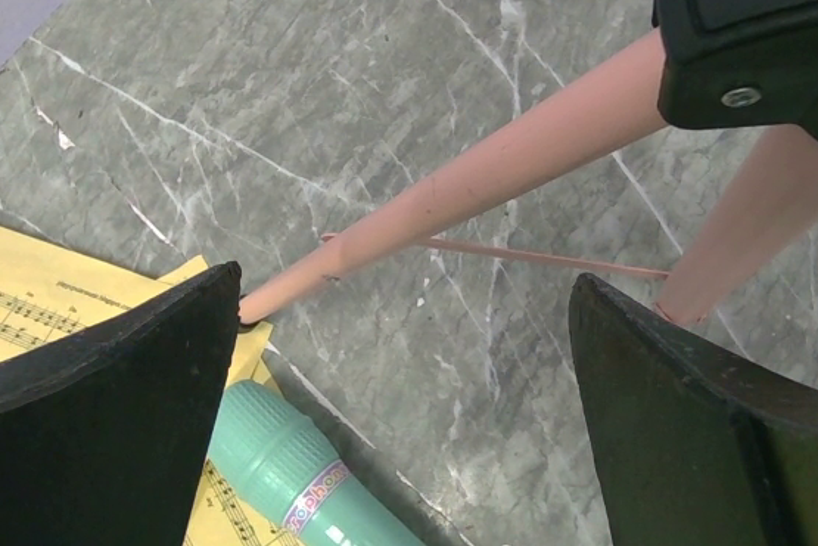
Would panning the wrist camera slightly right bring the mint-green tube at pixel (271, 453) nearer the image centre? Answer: no
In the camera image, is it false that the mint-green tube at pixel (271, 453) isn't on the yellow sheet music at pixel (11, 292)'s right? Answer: yes
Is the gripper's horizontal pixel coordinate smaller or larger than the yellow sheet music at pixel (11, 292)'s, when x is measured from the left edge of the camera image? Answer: larger
